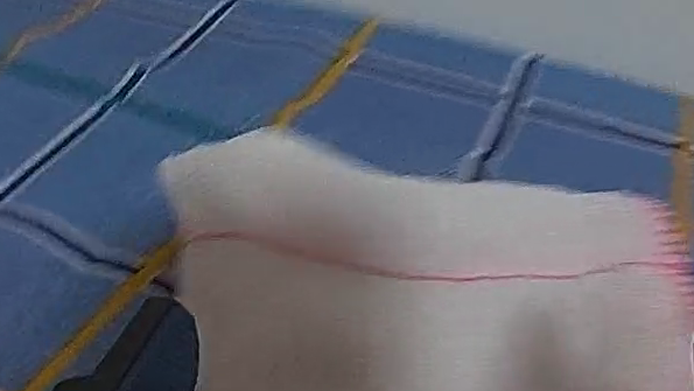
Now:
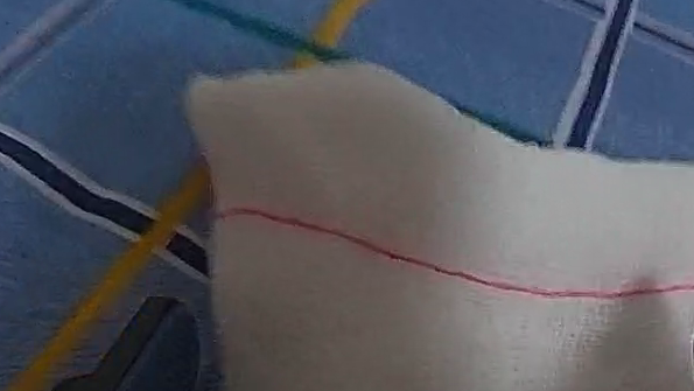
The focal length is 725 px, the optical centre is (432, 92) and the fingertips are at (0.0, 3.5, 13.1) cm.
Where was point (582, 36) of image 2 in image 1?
[480, 120]
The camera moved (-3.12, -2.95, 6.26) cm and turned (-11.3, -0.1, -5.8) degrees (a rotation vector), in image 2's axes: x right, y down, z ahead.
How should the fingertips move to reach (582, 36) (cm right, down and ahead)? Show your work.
Same point in image 1: (480, 120)
Lens distortion: small
Corrected for the turn = (480, 120) rotated by (11.3, 0.1, 5.8) degrees = (486, -19)
Shift in x = 486 - 582 = -96 px
Pixels from centre = 486 - 432 = 54 px
Depth = (focal length × move right - pixels from centre × move ahead) / shift = (725 × (-3.12) - 54 × 6.26) / (-96) = (-2262 - 338.04) / (-96) = -2600.04 / (-96) = 27.1 cm
Right of the camera = (x - centre x) × depth / focal length = (582 - 432) × 27.1 / 725 = 5.6 cm
Down from the camera = (y - centre y) × depth / focal length = (36 - 92) × 27.1 / 725 = -2.1 cm
From the fingertips = (right, down, depth) - fingertips = (5.6, -2.1, 27.1) - (0.0, 3.5, 13.1) = (5.6, -5.6, 14.0) cm
Between the fingers? no
